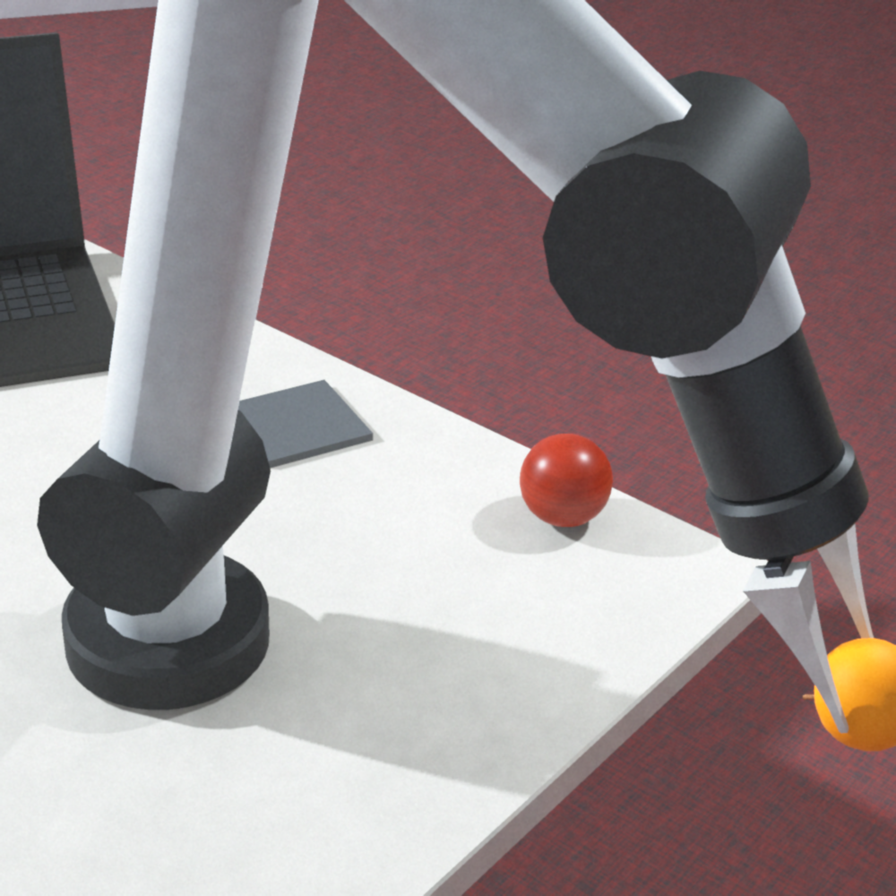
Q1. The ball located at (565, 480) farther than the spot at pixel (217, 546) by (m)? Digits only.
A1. 0.16

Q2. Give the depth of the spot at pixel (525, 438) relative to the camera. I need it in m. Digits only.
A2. 2.84

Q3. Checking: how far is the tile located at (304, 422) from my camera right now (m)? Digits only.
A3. 1.33

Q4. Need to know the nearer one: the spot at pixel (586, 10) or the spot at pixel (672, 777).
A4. spot at pixel (586, 10)

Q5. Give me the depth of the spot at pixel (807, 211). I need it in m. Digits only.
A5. 3.62

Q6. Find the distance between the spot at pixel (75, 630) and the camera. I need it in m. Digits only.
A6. 1.07

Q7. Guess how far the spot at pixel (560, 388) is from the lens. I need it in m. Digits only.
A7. 2.98

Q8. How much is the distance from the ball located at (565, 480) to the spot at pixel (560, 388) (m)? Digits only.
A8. 1.79

